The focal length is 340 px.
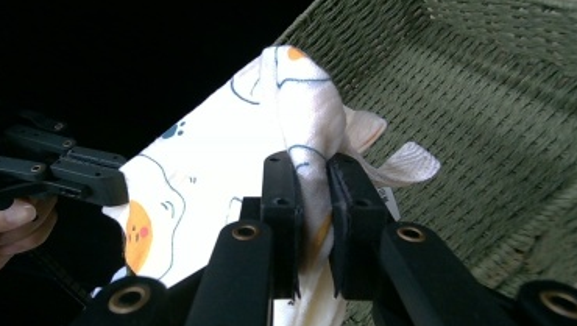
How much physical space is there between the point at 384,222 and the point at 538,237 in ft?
0.348

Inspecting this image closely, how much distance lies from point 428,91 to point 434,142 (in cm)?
6.1

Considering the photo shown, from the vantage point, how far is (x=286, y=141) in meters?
0.127

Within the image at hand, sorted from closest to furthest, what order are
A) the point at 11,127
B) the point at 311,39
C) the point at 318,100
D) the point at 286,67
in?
1. the point at 318,100
2. the point at 286,67
3. the point at 11,127
4. the point at 311,39

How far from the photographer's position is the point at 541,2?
24.3cm

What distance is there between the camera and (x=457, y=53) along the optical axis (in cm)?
34.0

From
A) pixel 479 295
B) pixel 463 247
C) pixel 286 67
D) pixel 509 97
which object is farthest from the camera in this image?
pixel 509 97

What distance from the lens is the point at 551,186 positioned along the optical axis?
0.243m

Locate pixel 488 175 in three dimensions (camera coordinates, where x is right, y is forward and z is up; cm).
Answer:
(15.6, 27.0, -0.9)

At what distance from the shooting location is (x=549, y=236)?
14.9 cm

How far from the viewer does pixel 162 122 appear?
96.5cm

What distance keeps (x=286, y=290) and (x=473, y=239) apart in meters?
0.221

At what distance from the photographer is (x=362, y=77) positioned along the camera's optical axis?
0.386 meters

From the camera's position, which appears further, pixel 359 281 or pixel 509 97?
pixel 509 97

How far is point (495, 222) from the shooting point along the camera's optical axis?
0.252 metres

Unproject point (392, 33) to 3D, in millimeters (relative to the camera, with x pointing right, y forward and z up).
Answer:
(113, 370, 142)

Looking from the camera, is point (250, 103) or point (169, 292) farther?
point (250, 103)

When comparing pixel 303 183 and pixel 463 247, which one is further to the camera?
pixel 463 247

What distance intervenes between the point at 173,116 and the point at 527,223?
0.947 meters

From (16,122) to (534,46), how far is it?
0.389 metres

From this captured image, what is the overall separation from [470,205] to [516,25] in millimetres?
153

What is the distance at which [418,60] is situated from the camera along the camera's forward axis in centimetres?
36.3

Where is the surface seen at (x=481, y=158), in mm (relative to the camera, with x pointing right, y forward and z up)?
(155, 280, 4)
